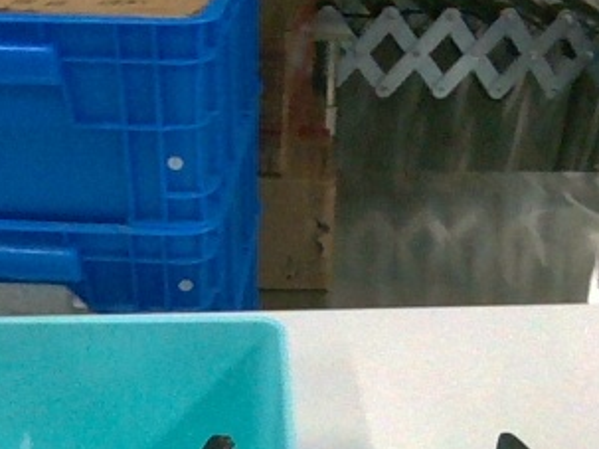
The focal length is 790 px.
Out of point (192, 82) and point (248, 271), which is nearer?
point (192, 82)

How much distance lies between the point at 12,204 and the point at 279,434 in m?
0.371

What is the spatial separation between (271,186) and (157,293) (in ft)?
1.415

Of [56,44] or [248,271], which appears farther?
[248,271]

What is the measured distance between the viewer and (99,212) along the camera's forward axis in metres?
0.632

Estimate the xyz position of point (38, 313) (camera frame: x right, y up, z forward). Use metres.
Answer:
(-0.223, -0.077, 0.671)

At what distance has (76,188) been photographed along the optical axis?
2.048ft

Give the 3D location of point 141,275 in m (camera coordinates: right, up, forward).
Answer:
(-0.130, -0.043, 0.646)

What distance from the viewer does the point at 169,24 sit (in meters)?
0.566

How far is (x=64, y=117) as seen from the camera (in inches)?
23.49

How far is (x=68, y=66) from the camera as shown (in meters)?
0.578

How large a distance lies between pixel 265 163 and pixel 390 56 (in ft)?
1.869

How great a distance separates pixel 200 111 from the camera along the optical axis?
1.968ft

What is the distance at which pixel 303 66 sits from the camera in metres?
1.143

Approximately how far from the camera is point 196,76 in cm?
58.5

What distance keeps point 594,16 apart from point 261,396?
4.373 ft

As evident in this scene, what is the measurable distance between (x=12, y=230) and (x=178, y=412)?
0.920 feet

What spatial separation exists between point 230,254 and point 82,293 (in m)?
0.148

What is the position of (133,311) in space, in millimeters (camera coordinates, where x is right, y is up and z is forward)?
(-140, -74, 659)

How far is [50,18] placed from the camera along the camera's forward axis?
567 mm
